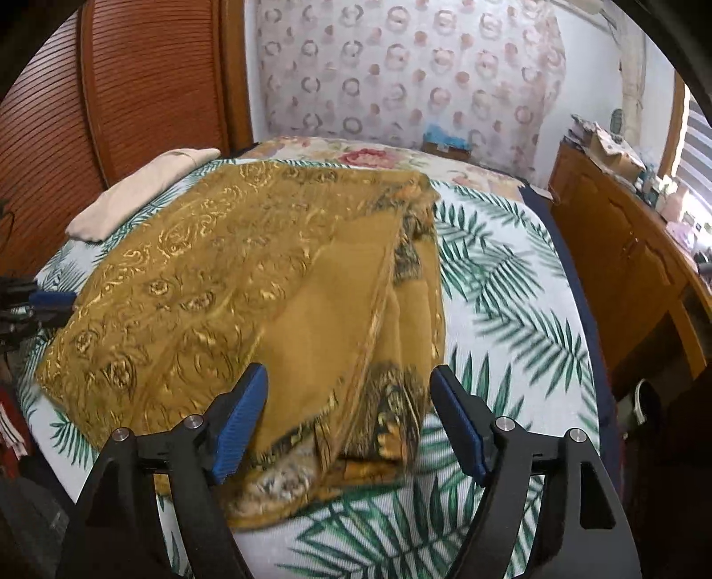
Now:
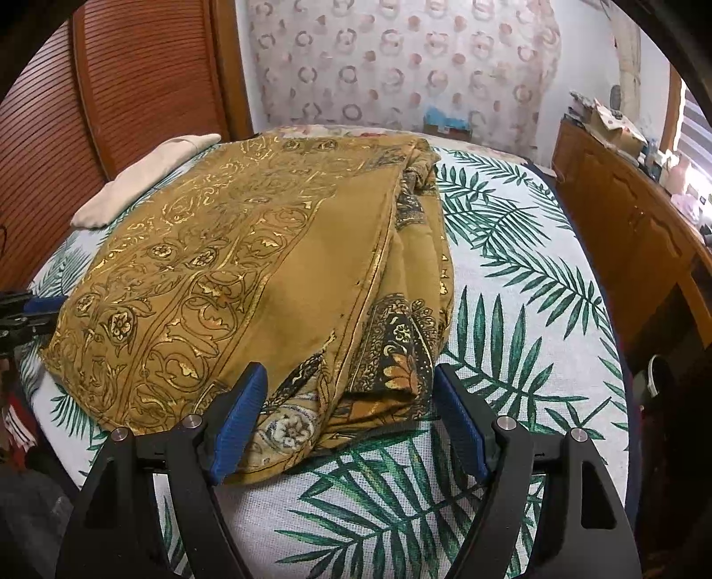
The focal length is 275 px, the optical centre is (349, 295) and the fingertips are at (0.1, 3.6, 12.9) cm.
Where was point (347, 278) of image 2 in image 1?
[344, 340]
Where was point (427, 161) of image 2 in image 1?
[427, 204]
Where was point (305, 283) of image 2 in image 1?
[302, 341]
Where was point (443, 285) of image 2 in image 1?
[435, 348]
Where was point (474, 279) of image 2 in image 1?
[465, 337]
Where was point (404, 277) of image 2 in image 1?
[399, 342]
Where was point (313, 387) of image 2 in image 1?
[310, 445]
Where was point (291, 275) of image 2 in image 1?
[288, 330]
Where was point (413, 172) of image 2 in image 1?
[412, 217]
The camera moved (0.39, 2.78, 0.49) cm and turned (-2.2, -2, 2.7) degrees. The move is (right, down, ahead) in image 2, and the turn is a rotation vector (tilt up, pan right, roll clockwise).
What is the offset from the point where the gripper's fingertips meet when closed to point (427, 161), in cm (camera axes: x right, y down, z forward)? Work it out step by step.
Same point in image 1: (427, 204)
Lens distortion: too large to triangulate
Depth by eye ≈ 23.8 cm
Right of the camera ≈ 7.7 cm
Down from the camera ≈ -13.1 cm
From the fingertips = (right, down, depth) − fingertips = (7.7, -13.1, 23.8) − (0.1, 3.6, 12.9) = (7.6, -16.7, 10.9) cm
Is that point where the fingertips would close? no
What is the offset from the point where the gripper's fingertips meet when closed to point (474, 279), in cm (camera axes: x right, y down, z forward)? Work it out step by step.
Same point in image 1: (465, 337)
Lens distortion: too large to triangulate
Depth by eye ≈ 16.0 cm
Right of the camera ≈ 7.9 cm
Down from the camera ≈ -1.0 cm
From the fingertips = (right, down, depth) − fingertips = (7.9, -1.0, 16.0) − (0.1, 3.6, 12.9) = (7.8, -4.6, 3.1) cm
Is that point where the fingertips would close? no
